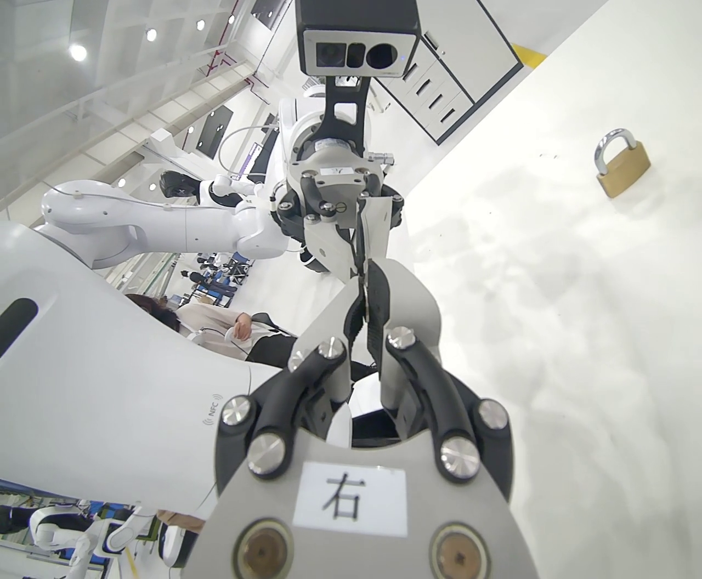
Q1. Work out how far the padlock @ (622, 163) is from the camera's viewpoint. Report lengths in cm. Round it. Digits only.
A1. 22

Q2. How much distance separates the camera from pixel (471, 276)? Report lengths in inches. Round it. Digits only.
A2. 14

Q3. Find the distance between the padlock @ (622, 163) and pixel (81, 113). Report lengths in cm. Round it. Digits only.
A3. 469

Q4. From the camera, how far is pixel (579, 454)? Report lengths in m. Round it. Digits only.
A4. 0.18

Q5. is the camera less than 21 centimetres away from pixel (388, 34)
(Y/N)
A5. Y

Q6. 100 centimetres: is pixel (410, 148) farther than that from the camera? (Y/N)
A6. Y

